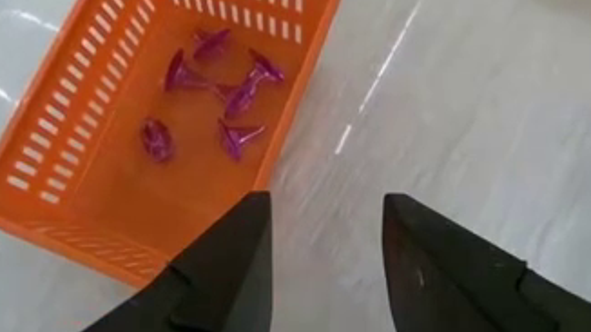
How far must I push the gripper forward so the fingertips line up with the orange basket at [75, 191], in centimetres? 16.5 cm.
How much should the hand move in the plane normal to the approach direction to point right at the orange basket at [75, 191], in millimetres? Left: 110 mm, down: 79 mm.
